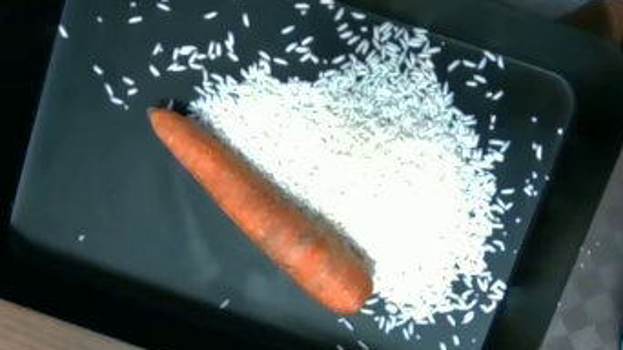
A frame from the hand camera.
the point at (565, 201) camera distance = 27 centimeters.
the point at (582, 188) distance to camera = 27 centimeters.
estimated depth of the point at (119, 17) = 29 centimeters.
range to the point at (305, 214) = 28 centimeters.
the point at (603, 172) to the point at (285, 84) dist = 15 centimeters.
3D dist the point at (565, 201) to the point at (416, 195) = 7 centimeters.
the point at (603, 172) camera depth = 26 centimeters.
